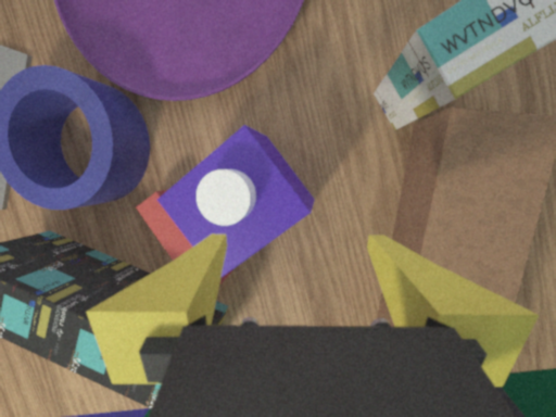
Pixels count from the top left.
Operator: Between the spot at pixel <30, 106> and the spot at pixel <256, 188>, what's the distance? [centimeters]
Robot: Approx. 21.0 cm
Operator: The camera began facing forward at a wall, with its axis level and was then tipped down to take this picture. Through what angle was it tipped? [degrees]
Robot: Approx. 78 degrees
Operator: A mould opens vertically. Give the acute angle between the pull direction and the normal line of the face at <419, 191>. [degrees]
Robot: Approx. 90 degrees
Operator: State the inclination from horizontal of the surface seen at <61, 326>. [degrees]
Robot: Approx. 0 degrees
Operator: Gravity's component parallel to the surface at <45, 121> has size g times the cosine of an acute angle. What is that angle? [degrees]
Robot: Approx. 0 degrees
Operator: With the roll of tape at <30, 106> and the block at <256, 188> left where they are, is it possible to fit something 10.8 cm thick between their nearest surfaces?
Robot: No
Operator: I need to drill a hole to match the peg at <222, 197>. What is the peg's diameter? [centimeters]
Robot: Approx. 3.3 cm
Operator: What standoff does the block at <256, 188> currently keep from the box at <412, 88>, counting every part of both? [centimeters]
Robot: Approx. 8.4 cm
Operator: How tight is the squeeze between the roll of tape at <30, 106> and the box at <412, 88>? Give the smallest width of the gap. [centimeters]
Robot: Approx. 19.7 cm
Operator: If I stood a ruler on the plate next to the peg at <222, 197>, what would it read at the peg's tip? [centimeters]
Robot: Approx. 1.5 cm
